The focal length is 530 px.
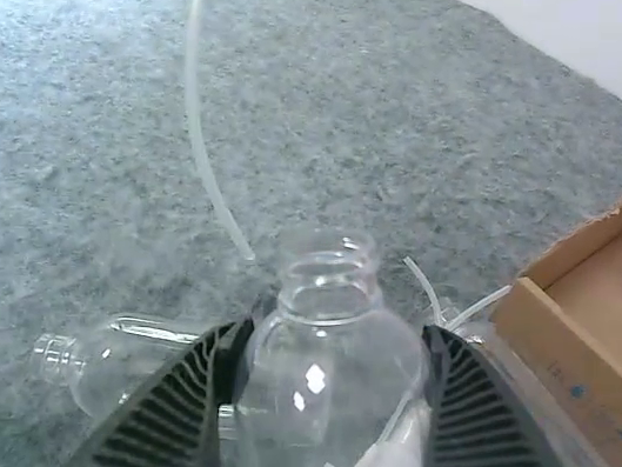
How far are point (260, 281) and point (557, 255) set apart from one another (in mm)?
147

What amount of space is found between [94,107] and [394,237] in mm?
202

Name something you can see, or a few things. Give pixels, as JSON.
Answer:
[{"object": "clear open bottle", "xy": [323, 357]}]

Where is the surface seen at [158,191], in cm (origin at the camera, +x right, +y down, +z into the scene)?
(-8.5, -2.4, 29.8)

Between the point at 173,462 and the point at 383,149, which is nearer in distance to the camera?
the point at 173,462

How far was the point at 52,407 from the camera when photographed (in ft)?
0.713

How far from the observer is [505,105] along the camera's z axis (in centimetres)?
40.2

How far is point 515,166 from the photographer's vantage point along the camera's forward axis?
35.8 centimetres

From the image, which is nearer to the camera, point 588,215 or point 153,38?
point 588,215

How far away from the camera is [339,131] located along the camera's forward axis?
1.162 ft

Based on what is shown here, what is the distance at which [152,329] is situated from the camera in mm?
244

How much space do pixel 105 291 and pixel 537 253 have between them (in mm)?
237

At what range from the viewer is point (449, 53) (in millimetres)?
440

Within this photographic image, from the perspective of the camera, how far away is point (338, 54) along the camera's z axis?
414 mm

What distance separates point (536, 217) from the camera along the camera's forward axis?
328mm

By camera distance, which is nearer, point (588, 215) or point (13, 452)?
point (13, 452)

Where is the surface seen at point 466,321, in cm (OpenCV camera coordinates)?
(8.0, 4.5, 27.1)

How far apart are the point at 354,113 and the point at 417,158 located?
5.7cm
